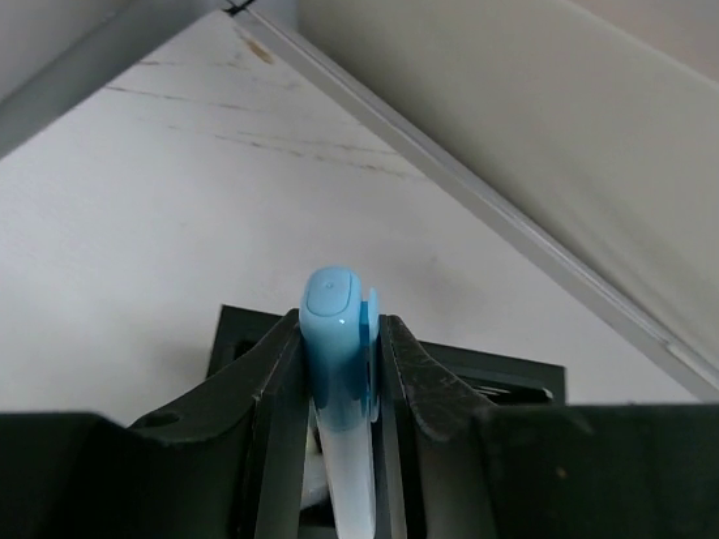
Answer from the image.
I'd like to know which is nearer the camera: the surface at (676, 223) or the surface at (435, 351). Use a full sentence.
Of the surface at (676, 223) and the surface at (435, 351), the one in front from the camera's view is the surface at (435, 351).
I'd like to know which is nearer the camera: the surface at (346, 307) or the surface at (249, 20). Use a full sentence.
Of the surface at (346, 307) and the surface at (249, 20), the one in front from the camera's view is the surface at (346, 307).
I'd like to know which is nearer the camera: the surface at (598, 221) or the surface at (613, 80). Use a full sentence.
Of the surface at (598, 221) and the surface at (613, 80), the one in front from the camera's view is the surface at (613, 80).
Report the depth value at the surface at (398, 212). [centimeters] Use a full sentence.
The distance from the camera to the surface at (398, 212) is 43.7 centimeters.
